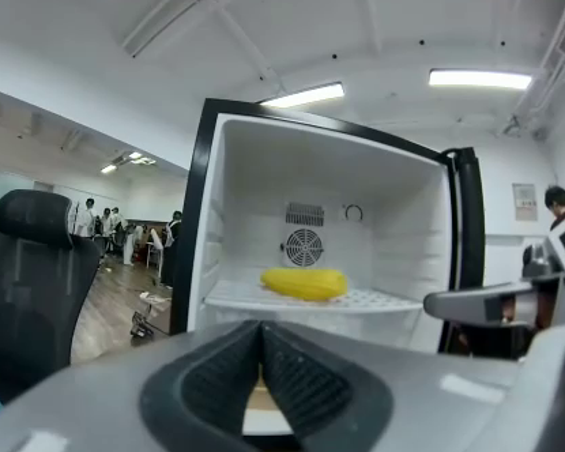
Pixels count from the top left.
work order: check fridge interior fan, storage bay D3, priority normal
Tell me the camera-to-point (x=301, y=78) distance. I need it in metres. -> It's about 2.44 meters away.
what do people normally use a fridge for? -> it's normally used to keep food and drinks cold so they stay fresh.
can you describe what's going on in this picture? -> a dark gripper is in front of a small open fridge with a yellow object sitting on its shelf. around it is a white-walled room with bright ceiling lights, an office chair on the left and several people in the background.
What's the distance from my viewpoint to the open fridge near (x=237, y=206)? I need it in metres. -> Estimated at 0.43 meters.
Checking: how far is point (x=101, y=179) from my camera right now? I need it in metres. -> Looks like 3.64 meters.
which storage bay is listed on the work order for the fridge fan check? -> the work order lists storage bay D3.
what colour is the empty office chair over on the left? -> the chair on the left is black.
